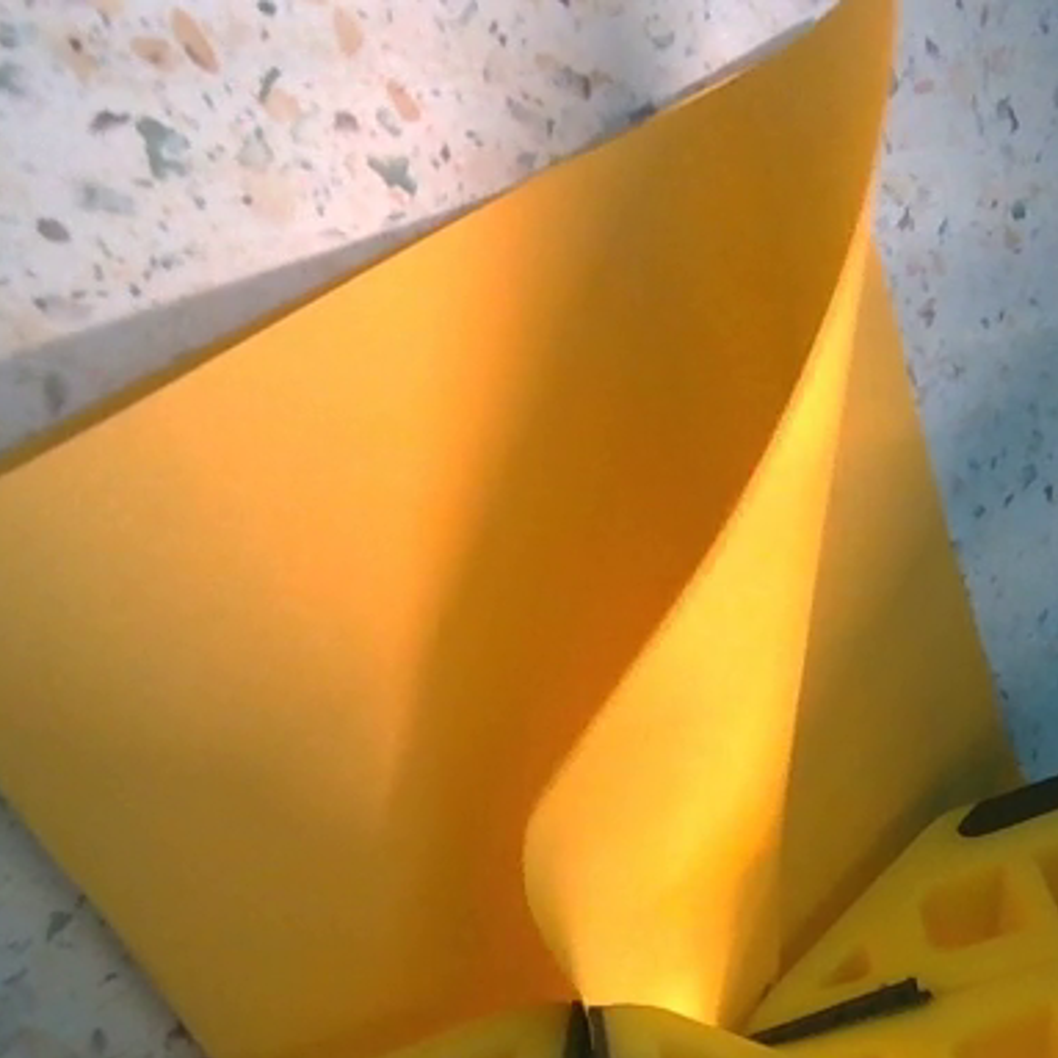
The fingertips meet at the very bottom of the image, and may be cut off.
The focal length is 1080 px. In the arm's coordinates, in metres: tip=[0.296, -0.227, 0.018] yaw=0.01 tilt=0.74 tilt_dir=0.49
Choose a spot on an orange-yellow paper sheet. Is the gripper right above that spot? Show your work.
Orange-yellow paper sheet: pixel (490, 647)
Spot straight below the gripper: (528, 1018)
Gap right in the image ≈ -0.006 m
Gap up in the image ≈ 0.035 m
Image right, in the arm's axes = (cos(yaw), sin(yaw)) = (cos(0.01), sin(0.01)) = (1.000, 0.010)
Image up, in the arm's axes = (-sin(yaw), cos(yaw)) = (-0.010, 1.000)
Move = gap right × image right + gap up × image up = -0.006 × (1.000, 0.010) + 0.035 × (-0.010, 1.000) = (-0.006, 0.035) m
Target = tip + move = (0.296, -0.227) + (-0.006, 0.035) = (0.290, -0.192) m
Length of the move = √((-0.006)² + 0.035²) = 0.036 m
Lined up (within 0.02 m)? 0.036 ≥ 0.02, so no
